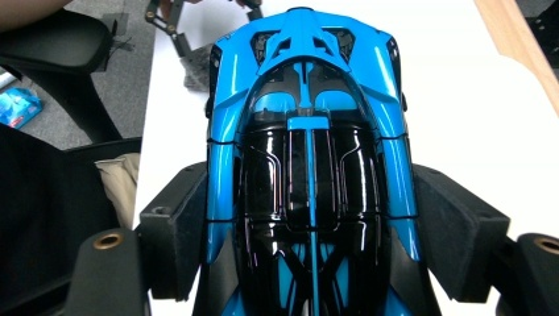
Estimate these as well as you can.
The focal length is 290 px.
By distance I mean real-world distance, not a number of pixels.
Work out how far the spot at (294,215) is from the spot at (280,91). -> ~3.5 cm
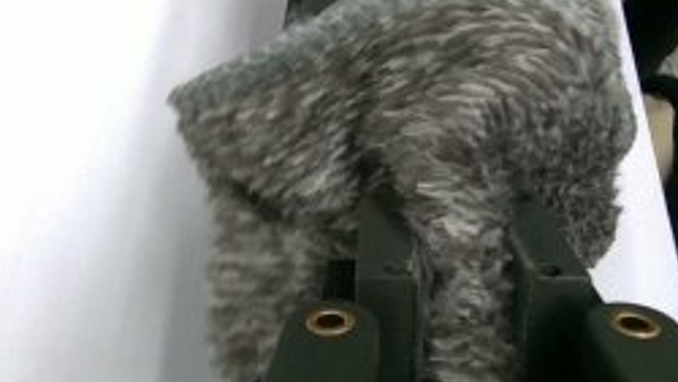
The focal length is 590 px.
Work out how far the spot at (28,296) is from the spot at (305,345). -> ~13.4 cm
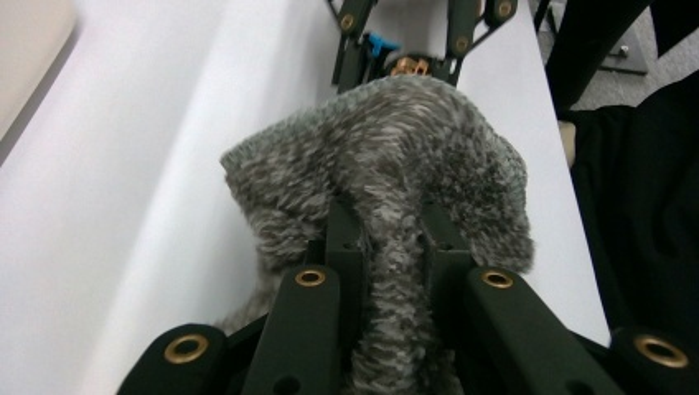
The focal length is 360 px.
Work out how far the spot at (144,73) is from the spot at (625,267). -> ~34.7 cm
